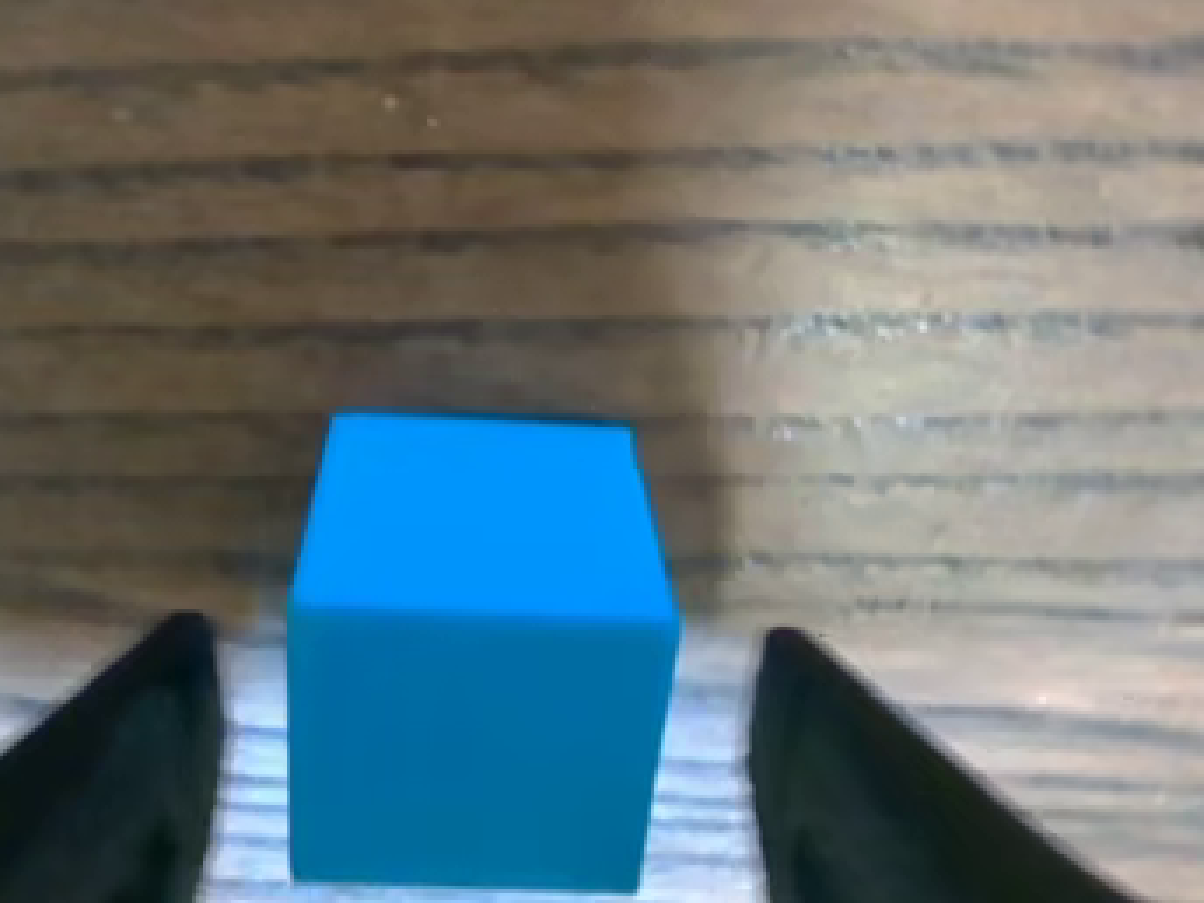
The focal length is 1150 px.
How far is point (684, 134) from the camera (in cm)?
9.1
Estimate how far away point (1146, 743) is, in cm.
11.4
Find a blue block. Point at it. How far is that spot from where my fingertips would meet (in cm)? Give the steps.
Where the fingertips would meet: at (481, 679), depth ≈ 9.9 cm
Blue block: at (477, 600), depth ≈ 7.6 cm
Ahead = object depth - fingertip depth = 7.6 - 9.9 = -2.3 cm
Right of the fingertips ≈ 0.0 cm
Down from the fingertips ≈ -1.2 cm
Distance = sqrt(ahead^2 + right^2 + down^2) = sqrt((-2.3)^2 + 0.0^2 + (-1.2)^2) = 2.6 cm
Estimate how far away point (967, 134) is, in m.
0.09
